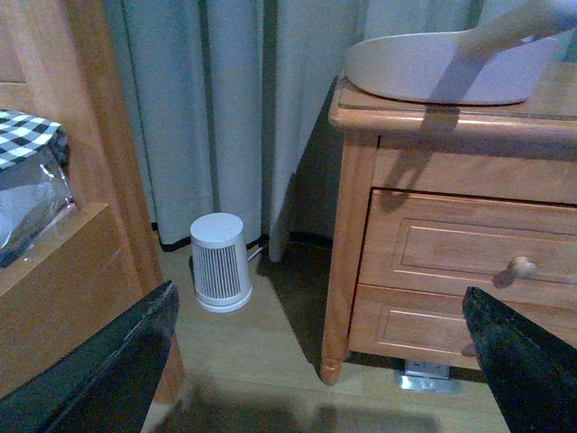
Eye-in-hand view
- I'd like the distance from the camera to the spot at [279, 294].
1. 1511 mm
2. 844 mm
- 2.
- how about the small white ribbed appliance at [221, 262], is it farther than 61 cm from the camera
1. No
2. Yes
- 2.
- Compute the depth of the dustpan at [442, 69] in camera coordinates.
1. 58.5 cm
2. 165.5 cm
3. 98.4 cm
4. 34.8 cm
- 4.
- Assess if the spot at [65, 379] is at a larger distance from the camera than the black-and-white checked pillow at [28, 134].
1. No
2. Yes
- 1.
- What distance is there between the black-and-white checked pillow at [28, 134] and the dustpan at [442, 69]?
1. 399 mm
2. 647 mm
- 1.
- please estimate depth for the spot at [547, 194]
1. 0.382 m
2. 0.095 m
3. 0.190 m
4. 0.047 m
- 1.
